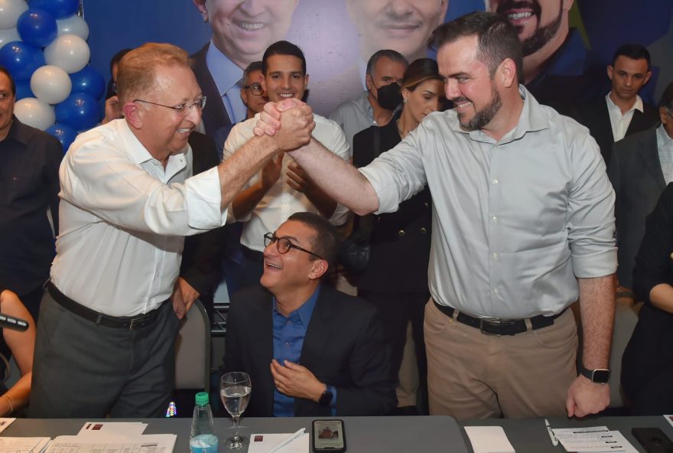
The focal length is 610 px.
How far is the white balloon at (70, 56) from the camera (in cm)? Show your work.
Edge pixels: (43, 53), (90, 53)
Physical span ≈ 33.8 cm
Span in the image = 90 − 43 = 47 px
Distance from the camera = focal length × physical span / span in the image = 610 × 33.8 / 47 = 438.7 cm
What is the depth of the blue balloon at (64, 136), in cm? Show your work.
Edge pixels: (50, 126), (68, 147)
Physical span ≈ 20.1 cm
Span in the image = √((68 − 50)² + (147 − 126)²) = 28 px
Distance from the camera = focal length × physical span / span in the image = 610 × 20.1 / 28 = 437.9 cm
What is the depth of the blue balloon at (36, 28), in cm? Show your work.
Edge pixels: (16, 27), (57, 27)
Physical span ≈ 28.8 cm
Span in the image = 57 − 16 = 41 px
Distance from the camera = focal length × physical span / span in the image = 610 × 28.8 / 41 = 428.5 cm
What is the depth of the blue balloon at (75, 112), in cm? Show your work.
Edge pixels: (54, 112), (100, 112)
Physical span ≈ 34.2 cm
Span in the image = 100 − 54 = 46 px
Distance from the camera = focal length × physical span / span in the image = 610 × 34.2 / 46 = 453.5 cm
